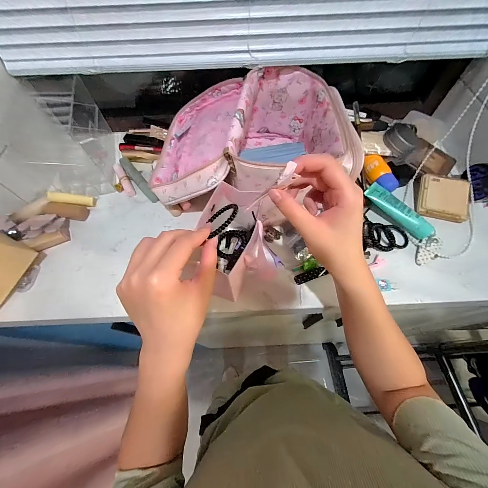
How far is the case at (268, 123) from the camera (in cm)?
40.1
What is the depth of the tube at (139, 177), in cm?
44.9
